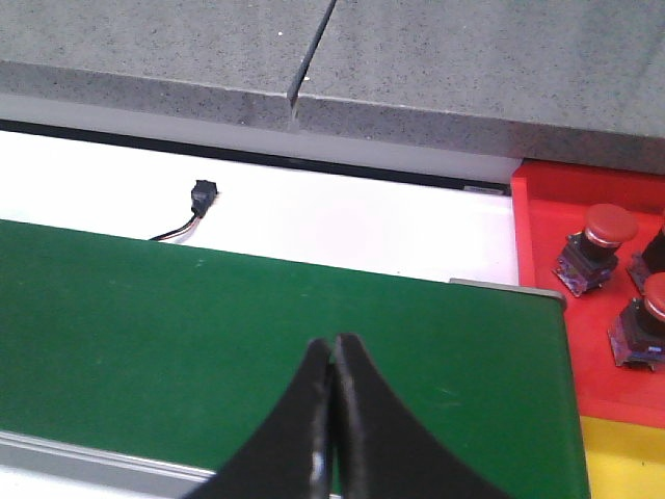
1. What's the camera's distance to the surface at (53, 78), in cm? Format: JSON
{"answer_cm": 50.3}
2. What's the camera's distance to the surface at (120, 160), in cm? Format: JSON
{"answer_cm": 54.4}
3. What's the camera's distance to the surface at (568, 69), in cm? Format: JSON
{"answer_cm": 49.8}
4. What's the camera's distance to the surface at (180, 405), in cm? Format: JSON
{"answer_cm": 29.6}
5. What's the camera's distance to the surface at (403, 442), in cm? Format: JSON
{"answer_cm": 7.2}
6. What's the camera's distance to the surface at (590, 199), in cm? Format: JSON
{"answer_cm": 49.3}
